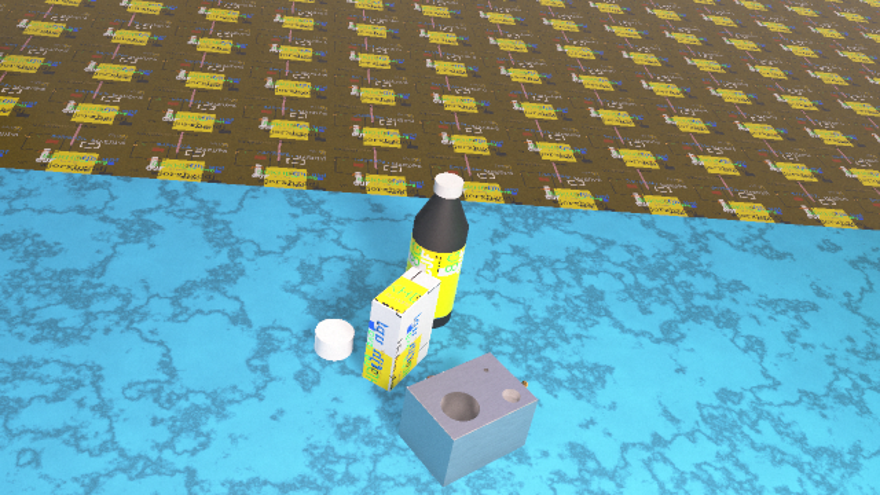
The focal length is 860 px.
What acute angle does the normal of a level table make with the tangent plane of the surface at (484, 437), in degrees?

0°.

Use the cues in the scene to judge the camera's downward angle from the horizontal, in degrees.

35°.

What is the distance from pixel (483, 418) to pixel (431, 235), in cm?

21 cm.

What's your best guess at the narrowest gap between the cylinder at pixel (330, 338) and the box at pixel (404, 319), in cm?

3 cm.

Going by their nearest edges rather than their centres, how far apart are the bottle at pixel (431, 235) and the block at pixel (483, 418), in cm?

11 cm.

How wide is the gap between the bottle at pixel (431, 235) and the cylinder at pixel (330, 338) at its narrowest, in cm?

8 cm.

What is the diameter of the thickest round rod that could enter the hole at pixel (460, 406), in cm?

4 cm.

